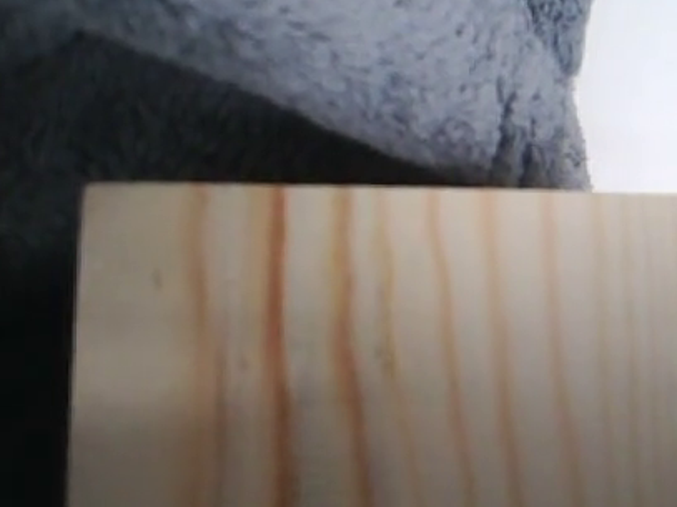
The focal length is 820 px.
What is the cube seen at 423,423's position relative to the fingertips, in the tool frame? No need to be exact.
right: 0 cm, up: 3 cm, back: 3 cm

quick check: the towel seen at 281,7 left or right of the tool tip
left

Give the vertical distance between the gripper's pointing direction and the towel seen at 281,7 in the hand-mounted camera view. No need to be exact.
up: 7 cm

